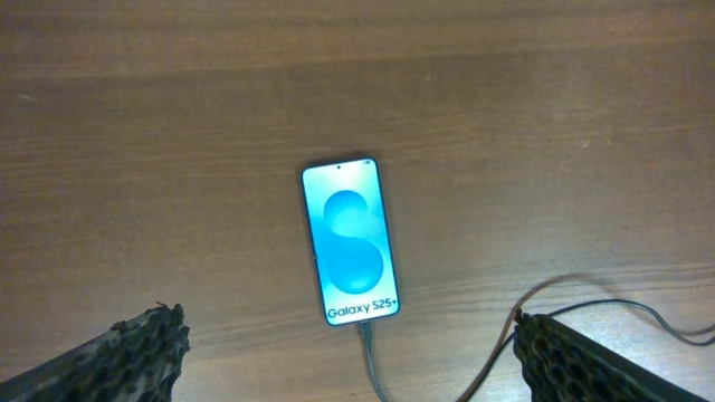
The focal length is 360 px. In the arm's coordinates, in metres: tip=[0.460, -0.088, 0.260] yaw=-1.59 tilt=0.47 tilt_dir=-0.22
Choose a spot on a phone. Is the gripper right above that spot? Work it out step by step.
Phone: pixel (341, 184)
Spot straight below the gripper: (330, 237)
Error right in the image ≈ 0.010 m
Error up in the image ≈ 0.051 m
Image right, in the arm's axes = (cos(yaw), sin(yaw)) = (cos(-1.59), sin(-1.59)) = (-0.019, -1.000)
Image up, in the arm's axes = (-sin(yaw), cos(yaw)) = (1.000, -0.019)
Move = error right * image right + error up * image up = 0.010 * (-0.019, -1.000) + 0.051 * (1.000, -0.019) = (0.051, -0.011) m
New position = tip + move = (0.460, -0.088) + (0.051, -0.011) = (0.511, -0.099) m
Distance to move = sqrt(0.051^2 + (-0.011)^2) = 0.052 m
Lined up (within 0.02 m)? 0.052 >= 0.02, so no
